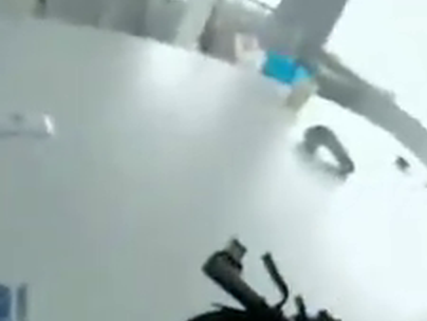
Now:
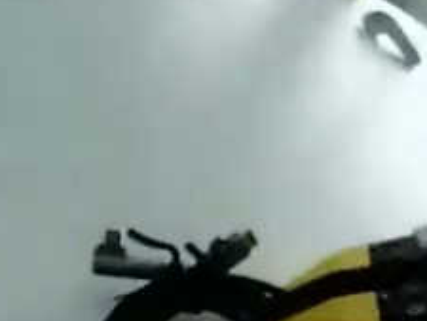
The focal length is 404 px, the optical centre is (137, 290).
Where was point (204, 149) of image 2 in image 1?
[175, 287]
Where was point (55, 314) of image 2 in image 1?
out of view
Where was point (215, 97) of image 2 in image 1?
[181, 242]
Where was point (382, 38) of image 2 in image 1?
[321, 151]
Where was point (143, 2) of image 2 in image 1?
[123, 150]
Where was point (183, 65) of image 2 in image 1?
[156, 214]
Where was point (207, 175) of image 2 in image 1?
[178, 307]
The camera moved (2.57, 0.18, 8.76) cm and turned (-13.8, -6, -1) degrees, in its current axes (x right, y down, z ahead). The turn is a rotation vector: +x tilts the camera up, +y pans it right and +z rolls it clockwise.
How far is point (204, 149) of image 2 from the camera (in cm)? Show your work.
Match in image 1: (175, 287)
Lens distortion: too large to triangulate
Depth ≈ 21.0 cm
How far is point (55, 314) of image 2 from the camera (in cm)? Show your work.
Match in image 1: out of view, so can't triangulate
Depth ≈ 14.6 cm
